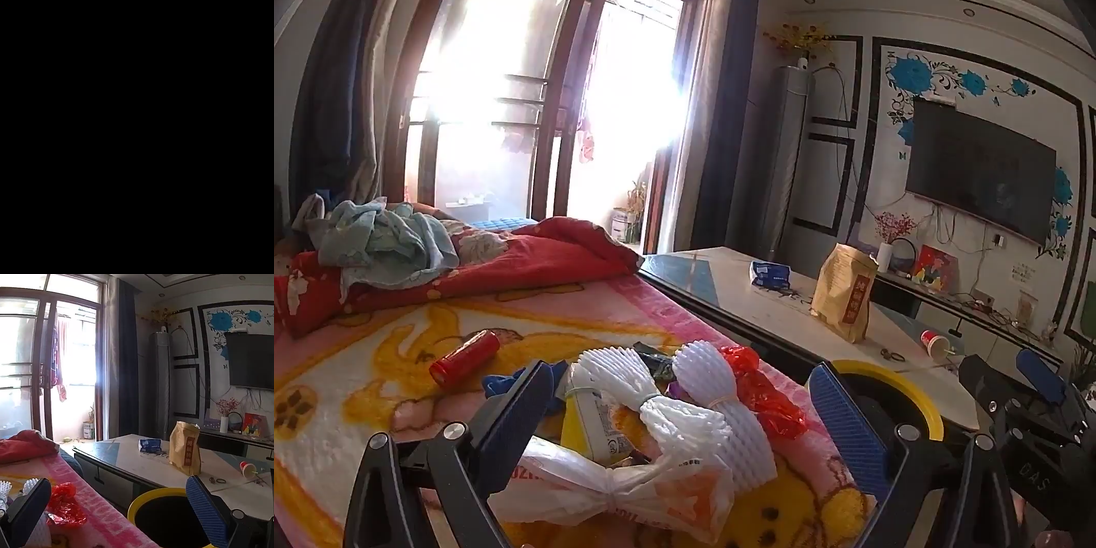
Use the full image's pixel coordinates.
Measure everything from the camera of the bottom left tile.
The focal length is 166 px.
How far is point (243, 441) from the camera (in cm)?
143.0
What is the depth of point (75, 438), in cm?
326.0
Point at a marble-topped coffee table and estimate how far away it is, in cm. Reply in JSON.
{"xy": [143, 468], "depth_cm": 87.1}
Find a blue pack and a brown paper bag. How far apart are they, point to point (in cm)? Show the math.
Blue pack: pixel (149, 444), depth ~ 114.5 cm
Brown paper bag: pixel (185, 452), depth ~ 75.1 cm
Gap in the image plane ~ 9.8 cm
Depth gap = 114.5 - 75.1 = 39.4 cm
Total distance = sqrt(gap in the image plane**2 + depth gap**2) = sqrt(9.8**2 + 39.4**2) = 40.6 cm
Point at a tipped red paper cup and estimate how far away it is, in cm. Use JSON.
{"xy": [248, 469], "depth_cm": 63.6}
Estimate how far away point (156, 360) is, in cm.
216.3
